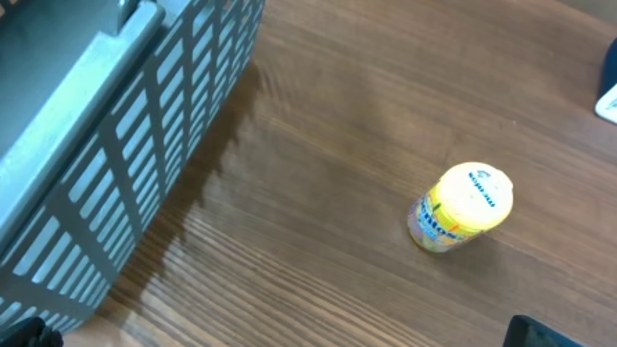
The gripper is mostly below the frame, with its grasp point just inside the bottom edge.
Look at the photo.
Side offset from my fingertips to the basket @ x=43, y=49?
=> left 23.4 cm
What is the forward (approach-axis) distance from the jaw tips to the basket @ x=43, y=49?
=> 38.3 cm
